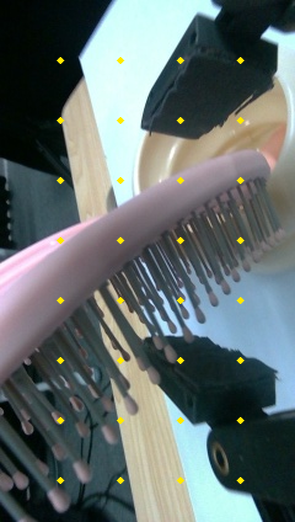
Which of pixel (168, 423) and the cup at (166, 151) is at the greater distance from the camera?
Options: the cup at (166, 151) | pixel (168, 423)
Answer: pixel (168, 423)
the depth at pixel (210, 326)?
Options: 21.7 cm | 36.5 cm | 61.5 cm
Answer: 21.7 cm
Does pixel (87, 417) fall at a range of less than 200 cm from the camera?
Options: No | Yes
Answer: Yes
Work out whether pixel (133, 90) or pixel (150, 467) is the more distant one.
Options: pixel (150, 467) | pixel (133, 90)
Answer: pixel (133, 90)
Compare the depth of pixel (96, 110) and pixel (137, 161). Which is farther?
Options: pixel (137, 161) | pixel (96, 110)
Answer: pixel (96, 110)
